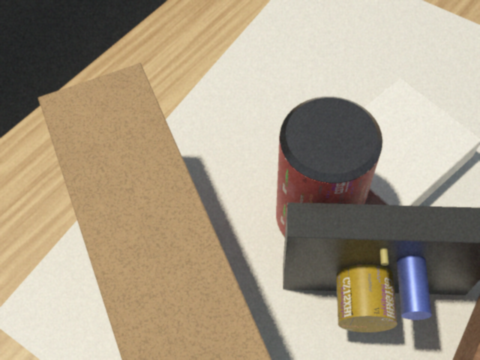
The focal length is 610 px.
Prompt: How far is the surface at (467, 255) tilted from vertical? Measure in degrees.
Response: 0°

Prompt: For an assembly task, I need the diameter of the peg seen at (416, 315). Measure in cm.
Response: 1.8cm

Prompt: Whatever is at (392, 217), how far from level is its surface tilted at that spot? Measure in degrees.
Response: 0°

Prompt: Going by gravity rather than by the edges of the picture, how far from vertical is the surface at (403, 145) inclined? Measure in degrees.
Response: 90°

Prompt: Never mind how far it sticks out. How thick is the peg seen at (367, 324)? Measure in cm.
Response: 3.9cm

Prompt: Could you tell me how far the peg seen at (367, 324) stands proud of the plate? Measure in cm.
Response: 3.5cm

